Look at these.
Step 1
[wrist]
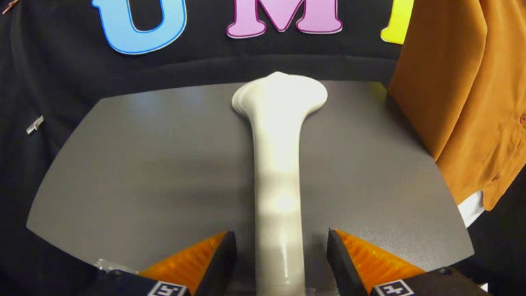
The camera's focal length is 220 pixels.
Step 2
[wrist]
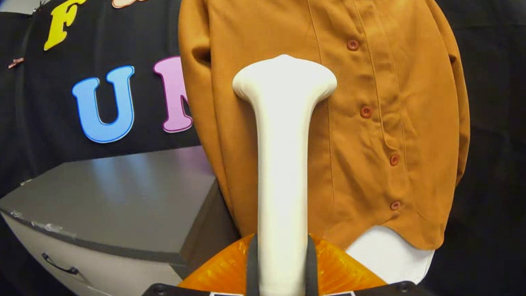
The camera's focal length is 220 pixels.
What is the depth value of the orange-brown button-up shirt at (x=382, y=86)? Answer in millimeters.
255 mm
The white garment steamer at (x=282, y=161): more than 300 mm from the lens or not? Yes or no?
No
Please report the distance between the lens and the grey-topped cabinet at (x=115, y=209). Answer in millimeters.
200 mm
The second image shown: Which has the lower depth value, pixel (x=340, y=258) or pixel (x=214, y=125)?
Pixel (x=340, y=258)
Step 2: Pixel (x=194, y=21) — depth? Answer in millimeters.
245 mm
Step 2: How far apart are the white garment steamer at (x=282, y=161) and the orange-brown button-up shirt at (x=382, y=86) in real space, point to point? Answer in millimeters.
209 mm
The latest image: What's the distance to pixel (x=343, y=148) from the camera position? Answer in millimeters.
271 mm
